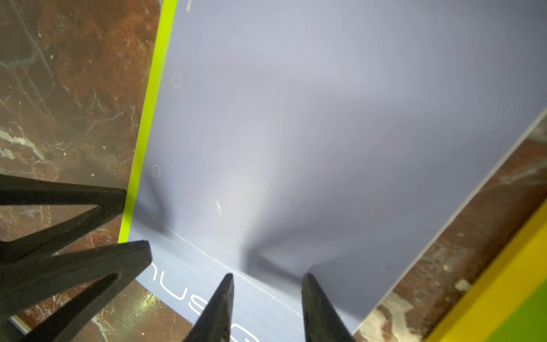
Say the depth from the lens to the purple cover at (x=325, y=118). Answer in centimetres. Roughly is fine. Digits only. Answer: 8
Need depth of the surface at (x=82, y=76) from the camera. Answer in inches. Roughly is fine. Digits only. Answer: 5
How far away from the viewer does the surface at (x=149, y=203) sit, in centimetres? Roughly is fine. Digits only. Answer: 12
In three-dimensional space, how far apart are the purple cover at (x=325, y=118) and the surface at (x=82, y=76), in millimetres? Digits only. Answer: 153
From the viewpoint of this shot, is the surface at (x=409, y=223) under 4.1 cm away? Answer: No
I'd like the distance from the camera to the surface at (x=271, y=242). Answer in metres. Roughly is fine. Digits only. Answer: 0.10
